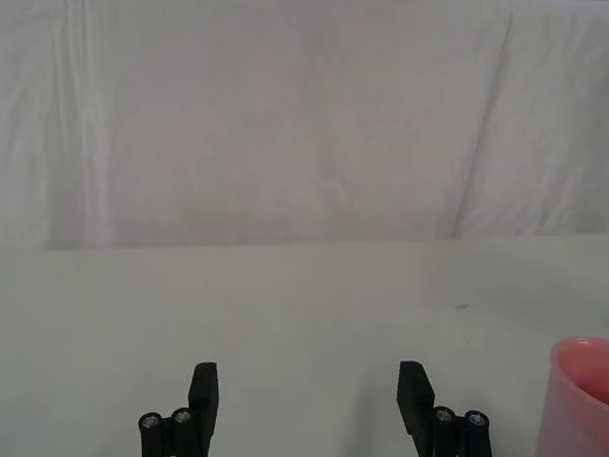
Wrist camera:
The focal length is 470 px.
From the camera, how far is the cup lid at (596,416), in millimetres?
239 mm

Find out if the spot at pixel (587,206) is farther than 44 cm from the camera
yes

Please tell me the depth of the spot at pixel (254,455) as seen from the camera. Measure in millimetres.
305 mm

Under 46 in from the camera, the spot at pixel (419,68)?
yes

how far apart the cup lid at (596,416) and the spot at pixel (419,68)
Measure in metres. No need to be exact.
0.43 m

